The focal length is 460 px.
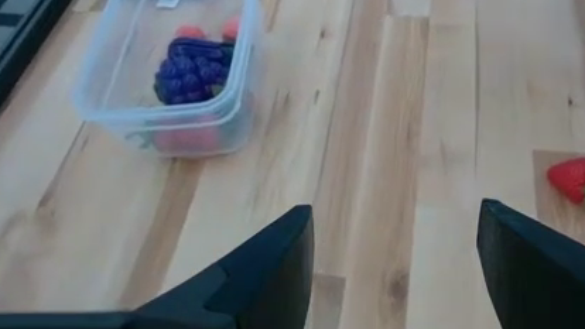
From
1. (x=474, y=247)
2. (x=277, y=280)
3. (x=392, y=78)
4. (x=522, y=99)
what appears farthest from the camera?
(x=392, y=78)

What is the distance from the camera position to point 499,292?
8.9cm

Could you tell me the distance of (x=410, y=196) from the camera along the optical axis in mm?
341

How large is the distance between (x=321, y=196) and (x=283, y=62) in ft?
0.484

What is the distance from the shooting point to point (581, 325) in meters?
0.061

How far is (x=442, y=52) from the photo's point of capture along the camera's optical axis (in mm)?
403

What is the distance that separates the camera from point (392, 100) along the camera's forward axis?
0.388 m

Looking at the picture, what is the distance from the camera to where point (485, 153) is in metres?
0.345

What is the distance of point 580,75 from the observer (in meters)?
0.361

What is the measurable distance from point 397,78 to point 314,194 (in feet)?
0.433

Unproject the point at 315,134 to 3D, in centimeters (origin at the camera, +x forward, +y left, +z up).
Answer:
(38.8, -2.1, 2.5)

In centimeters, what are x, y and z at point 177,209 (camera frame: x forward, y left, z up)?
(37.9, 8.9, -3.5)

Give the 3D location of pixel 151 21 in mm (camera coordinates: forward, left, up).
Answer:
(502, 148, 153)

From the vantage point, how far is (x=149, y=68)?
0.467 meters

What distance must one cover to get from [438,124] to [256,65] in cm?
18.0

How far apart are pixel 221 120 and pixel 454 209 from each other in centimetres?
18.1

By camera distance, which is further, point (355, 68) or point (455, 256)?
point (355, 68)

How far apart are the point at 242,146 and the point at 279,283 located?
32.4 cm

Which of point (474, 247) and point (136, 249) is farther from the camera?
point (136, 249)

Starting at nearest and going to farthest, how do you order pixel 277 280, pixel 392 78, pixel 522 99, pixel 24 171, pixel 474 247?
pixel 277 280 < pixel 474 247 < pixel 522 99 < pixel 392 78 < pixel 24 171

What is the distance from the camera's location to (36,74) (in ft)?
1.617

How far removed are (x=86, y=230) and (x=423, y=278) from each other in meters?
0.263

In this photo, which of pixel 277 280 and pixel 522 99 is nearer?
pixel 277 280
